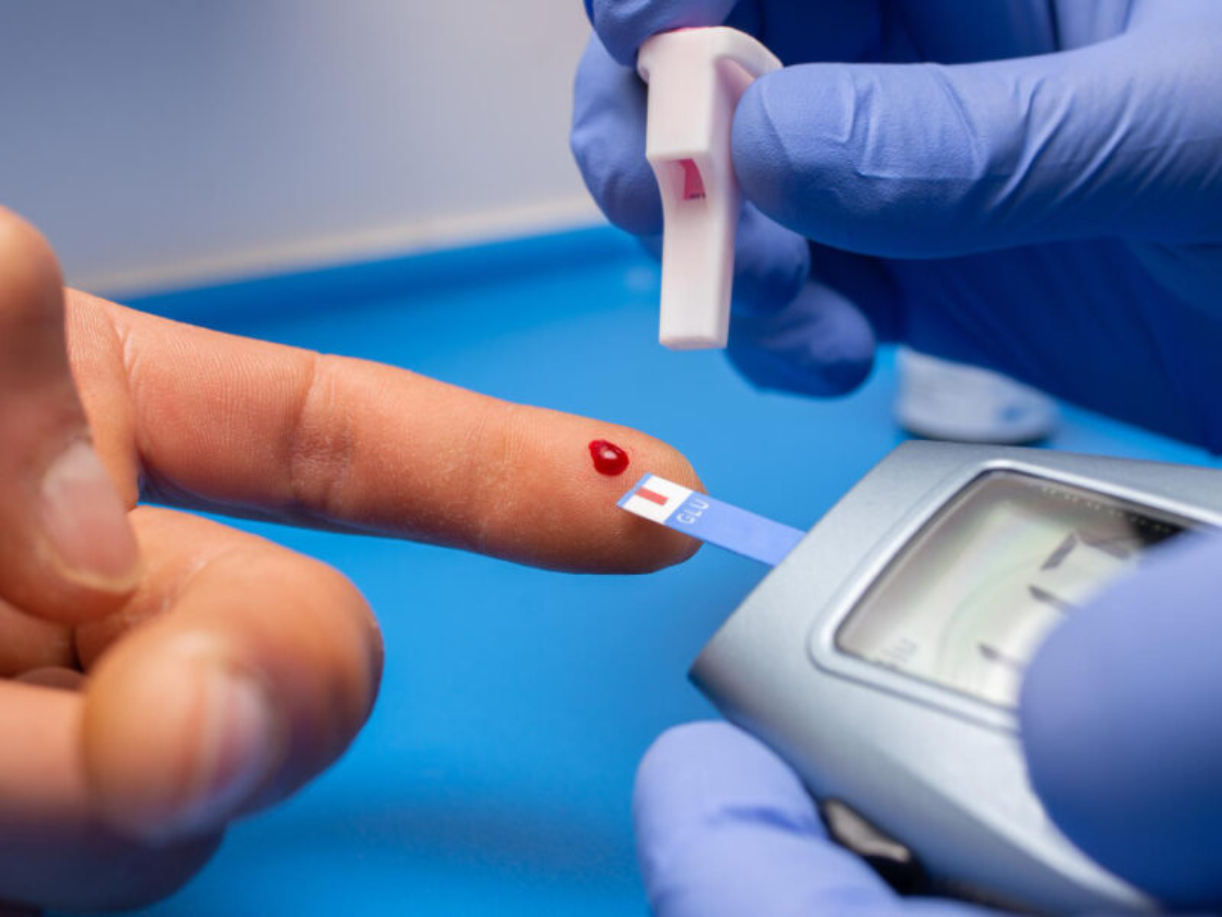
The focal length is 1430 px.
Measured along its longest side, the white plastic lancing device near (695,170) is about 3.7 centimeters.
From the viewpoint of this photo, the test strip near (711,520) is 15.8 centimeters away.
